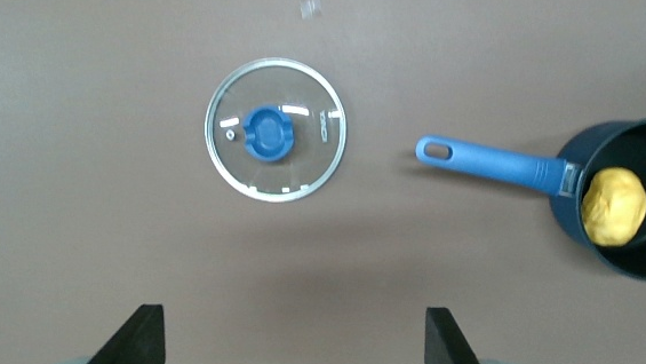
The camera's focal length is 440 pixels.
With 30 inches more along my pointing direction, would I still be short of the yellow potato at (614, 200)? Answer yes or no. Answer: No.
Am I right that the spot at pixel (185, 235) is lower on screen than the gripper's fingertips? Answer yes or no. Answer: No.
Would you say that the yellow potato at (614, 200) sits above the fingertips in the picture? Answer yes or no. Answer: Yes.
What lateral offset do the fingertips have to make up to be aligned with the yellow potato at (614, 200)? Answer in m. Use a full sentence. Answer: To be in line with the yellow potato at (614, 200), the fingertips should slide 0.311 metres to the right.
